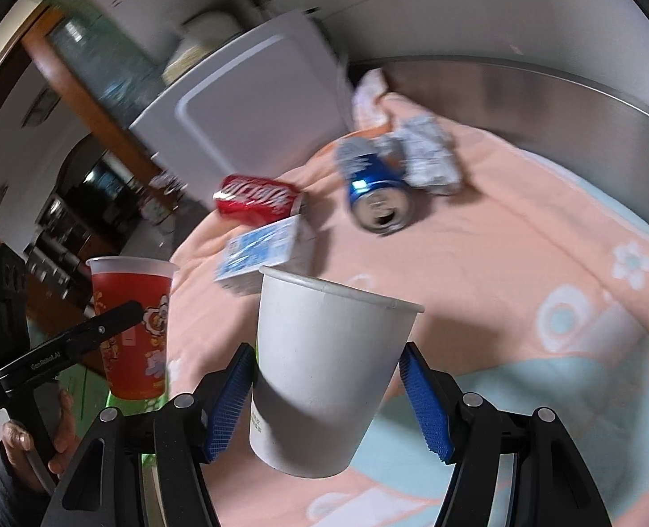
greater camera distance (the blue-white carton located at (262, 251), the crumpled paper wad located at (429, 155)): blue-white carton
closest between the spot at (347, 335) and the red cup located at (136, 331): spot at (347, 335)
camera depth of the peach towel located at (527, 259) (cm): 18
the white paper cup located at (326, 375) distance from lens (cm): 9
